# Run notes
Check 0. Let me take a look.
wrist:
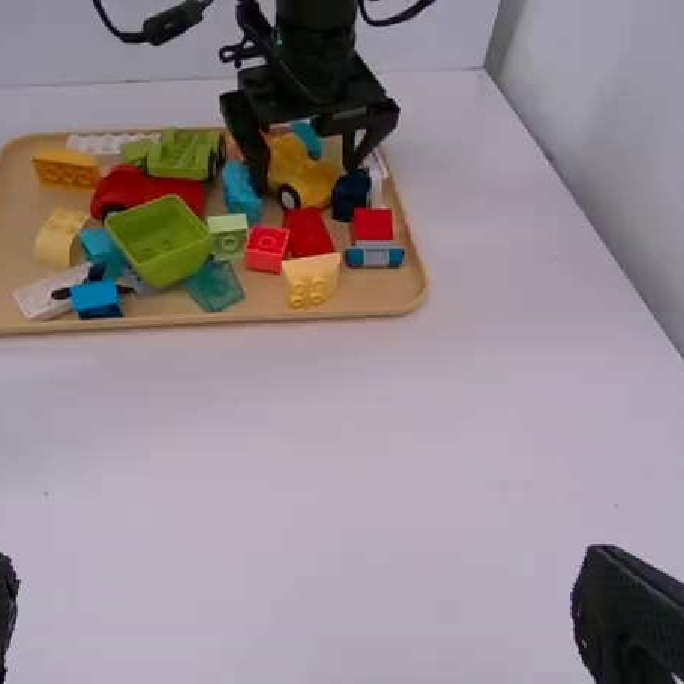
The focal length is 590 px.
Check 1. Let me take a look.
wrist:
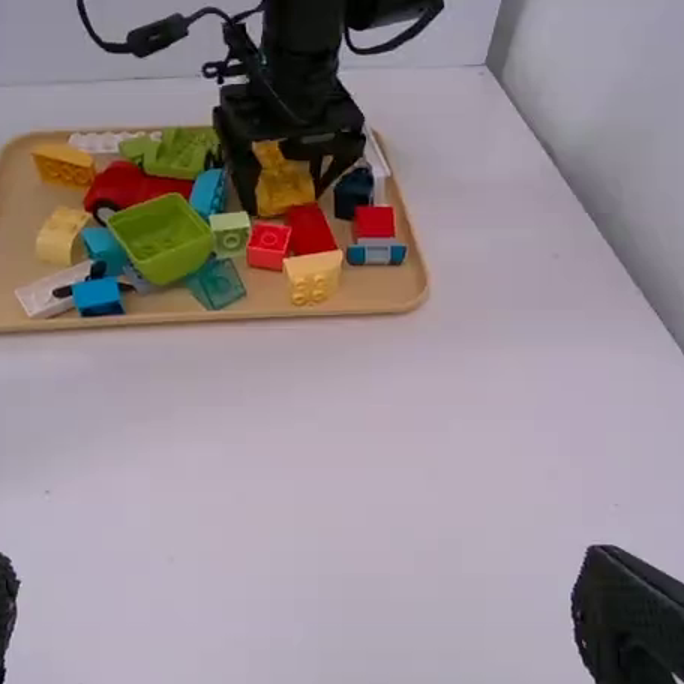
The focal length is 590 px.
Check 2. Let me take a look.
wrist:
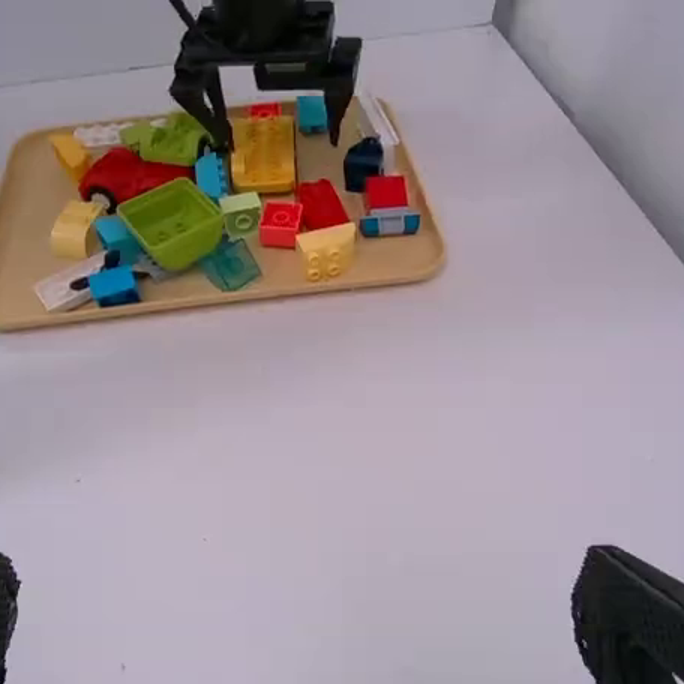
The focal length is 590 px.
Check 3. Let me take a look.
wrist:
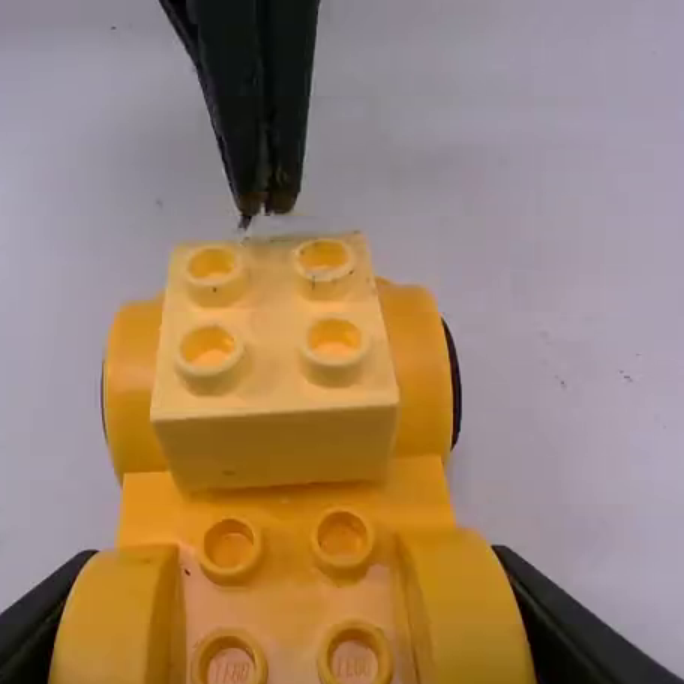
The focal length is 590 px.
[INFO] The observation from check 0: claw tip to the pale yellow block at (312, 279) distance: 37 centimeters
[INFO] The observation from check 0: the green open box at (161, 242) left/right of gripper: left
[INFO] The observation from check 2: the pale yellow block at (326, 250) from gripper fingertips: 37 centimeters
